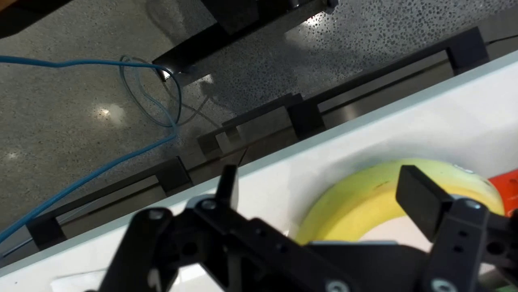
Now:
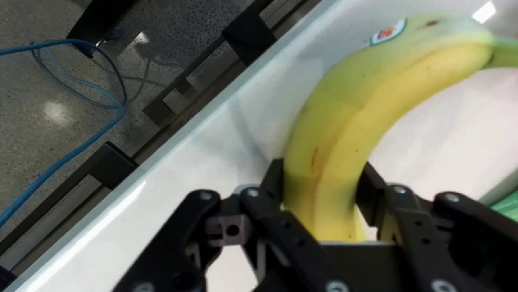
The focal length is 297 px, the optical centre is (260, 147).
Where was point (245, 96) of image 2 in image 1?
[295, 160]
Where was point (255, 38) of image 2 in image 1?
[308, 119]
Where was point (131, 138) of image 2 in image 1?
[167, 156]
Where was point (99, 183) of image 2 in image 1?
[156, 182]
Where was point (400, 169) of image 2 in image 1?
hidden
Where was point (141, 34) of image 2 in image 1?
[209, 75]
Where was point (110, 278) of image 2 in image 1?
hidden
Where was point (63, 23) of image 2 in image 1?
[152, 49]
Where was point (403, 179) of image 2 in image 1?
hidden
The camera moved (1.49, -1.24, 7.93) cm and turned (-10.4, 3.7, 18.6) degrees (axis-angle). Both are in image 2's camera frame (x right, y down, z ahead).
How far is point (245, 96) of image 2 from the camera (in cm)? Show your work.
In image 1: (295, 160)
Lens distortion: small
Without the rotation = (295, 160) rotated by (10.4, -3.7, -18.6) degrees = (270, 98)
Shift in x = 270 - 245 = 25 px
Pixels from centre = 270 - 260 = 10 px
Depth = (focal length * move right - pixels from centre * move ahead) / shift = (297 * 1.49 - 10 * 7.93) / 25 = (442.53 - 79.3) / 25 = 363.23 / 25 = 14.5 cm
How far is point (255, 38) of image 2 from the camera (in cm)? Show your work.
In image 1: (308, 119)
Lens distortion: small
Without the rotation = (308, 119) rotated by (10.4, -3.7, -18.6) degrees = (270, 53)
Shift in x = 270 - 255 = 15 px
Pixels from centre = 270 - 260 = 10 px
Depth = (focal length * move right - pixels from centre * move ahead) / shift = (297 * 1.49 - 10 * 7.93) / 15 = (442.53 - 79.3) / 15 = 363.23 / 15 = 24.2 cm
